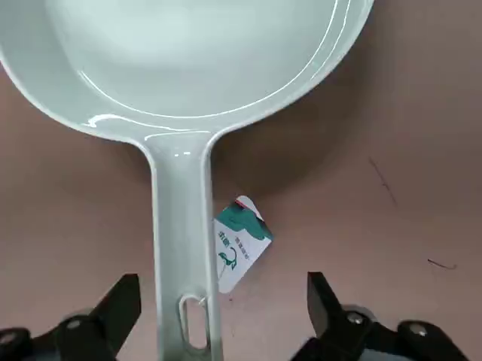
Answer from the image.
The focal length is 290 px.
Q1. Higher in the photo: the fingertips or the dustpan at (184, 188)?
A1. the dustpan at (184, 188)

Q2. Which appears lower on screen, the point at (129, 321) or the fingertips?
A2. the point at (129, 321)

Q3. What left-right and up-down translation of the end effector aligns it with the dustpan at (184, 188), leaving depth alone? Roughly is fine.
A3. left: 20 mm, then up: 52 mm

